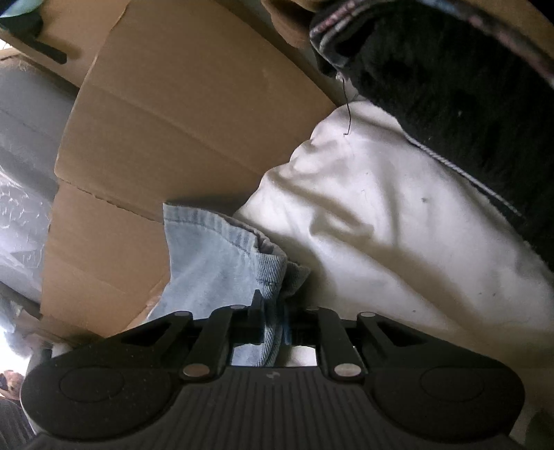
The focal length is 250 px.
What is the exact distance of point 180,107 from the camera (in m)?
0.193

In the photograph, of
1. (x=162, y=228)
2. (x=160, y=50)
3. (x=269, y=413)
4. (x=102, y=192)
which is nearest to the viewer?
(x=269, y=413)

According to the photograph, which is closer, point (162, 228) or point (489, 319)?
point (489, 319)

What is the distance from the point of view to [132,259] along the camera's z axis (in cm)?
32.2

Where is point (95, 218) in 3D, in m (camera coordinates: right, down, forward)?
(-0.221, -0.022, 0.261)

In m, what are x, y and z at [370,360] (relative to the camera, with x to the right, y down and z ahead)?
(0.028, 0.036, 0.067)

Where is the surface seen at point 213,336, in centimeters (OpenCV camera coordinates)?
(-1.9, 3.0, 7.4)

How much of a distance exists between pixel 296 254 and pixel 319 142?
0.107 m

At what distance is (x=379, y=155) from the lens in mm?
162

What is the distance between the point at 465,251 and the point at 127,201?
30.2 centimetres

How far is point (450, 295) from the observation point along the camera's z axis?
0.100 meters

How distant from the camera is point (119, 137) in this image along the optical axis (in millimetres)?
197

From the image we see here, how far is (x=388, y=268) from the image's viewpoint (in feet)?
0.424

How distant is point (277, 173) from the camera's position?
0.248m

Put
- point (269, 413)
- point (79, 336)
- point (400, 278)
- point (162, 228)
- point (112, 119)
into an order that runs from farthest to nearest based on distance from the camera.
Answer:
point (79, 336)
point (162, 228)
point (112, 119)
point (400, 278)
point (269, 413)

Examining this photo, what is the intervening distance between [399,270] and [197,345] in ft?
0.345

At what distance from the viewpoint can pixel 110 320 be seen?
0.436 metres

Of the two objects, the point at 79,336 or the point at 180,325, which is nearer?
the point at 180,325

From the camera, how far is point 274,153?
9.65 inches

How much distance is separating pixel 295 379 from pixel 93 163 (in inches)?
10.53

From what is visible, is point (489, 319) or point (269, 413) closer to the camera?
point (269, 413)

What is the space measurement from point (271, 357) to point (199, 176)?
0.622 ft

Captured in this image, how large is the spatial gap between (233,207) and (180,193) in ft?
0.201
